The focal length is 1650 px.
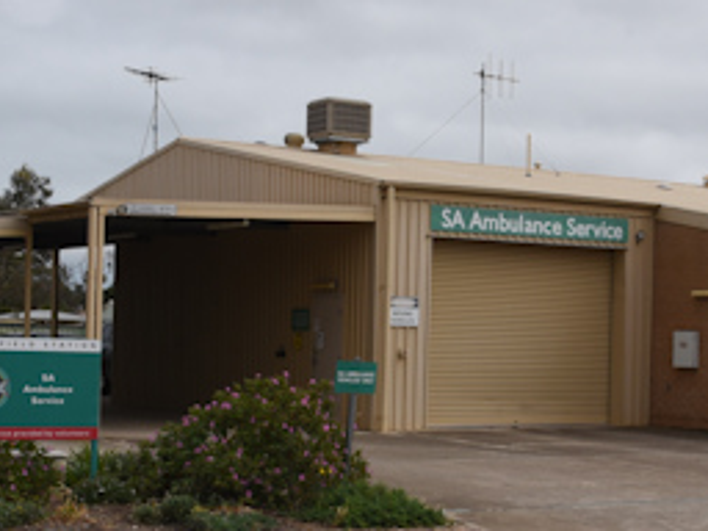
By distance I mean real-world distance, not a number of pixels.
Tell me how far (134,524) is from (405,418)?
31.0 feet

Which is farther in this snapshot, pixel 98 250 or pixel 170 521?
pixel 98 250

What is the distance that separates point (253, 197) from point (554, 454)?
7.72 m

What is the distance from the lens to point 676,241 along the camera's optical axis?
72.1 ft

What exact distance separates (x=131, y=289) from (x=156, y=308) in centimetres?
111

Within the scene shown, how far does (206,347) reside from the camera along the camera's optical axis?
24949mm

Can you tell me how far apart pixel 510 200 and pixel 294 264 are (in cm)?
325

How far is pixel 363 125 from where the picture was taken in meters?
27.1

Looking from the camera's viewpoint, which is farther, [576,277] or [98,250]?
[576,277]

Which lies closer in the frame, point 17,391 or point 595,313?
point 17,391

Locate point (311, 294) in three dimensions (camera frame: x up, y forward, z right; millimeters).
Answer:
(-386, 22093, -563)

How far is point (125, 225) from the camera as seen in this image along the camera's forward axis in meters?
22.5

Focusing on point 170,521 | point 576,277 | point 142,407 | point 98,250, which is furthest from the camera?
point 142,407

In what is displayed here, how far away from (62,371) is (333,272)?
9728 mm

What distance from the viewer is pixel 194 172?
2575 cm

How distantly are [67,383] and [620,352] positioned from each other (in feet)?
38.7

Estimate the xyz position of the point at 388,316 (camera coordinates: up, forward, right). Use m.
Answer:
(-0.62, 20.13, 0.42)

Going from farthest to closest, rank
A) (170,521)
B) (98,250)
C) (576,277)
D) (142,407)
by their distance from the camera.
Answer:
(142,407), (576,277), (98,250), (170,521)

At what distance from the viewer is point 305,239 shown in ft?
73.2

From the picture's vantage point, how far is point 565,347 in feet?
72.6

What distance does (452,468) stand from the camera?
51.2 feet

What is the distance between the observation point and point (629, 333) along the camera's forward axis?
22282mm

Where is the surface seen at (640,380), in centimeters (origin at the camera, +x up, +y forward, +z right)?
(-158, 2233, 391)
